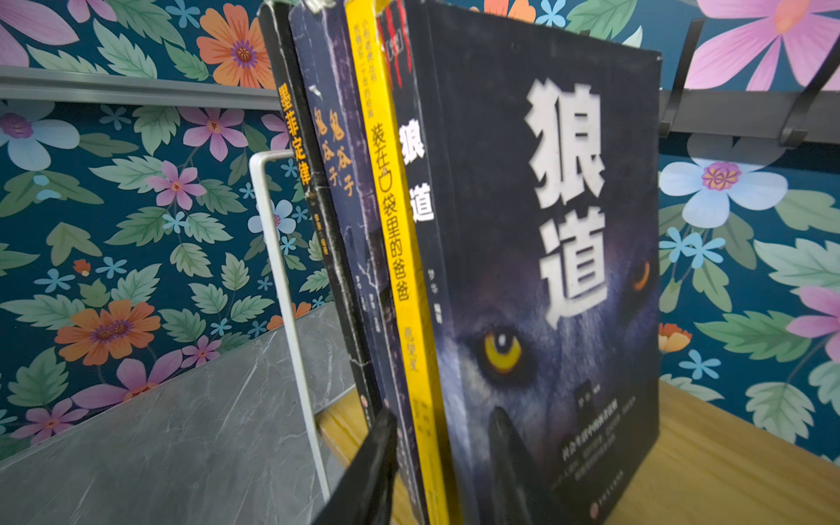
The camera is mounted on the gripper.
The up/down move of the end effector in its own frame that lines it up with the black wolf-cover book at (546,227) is 0.04 metres up.
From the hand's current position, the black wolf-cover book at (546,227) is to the right.
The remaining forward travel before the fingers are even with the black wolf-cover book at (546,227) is 0.05 metres.
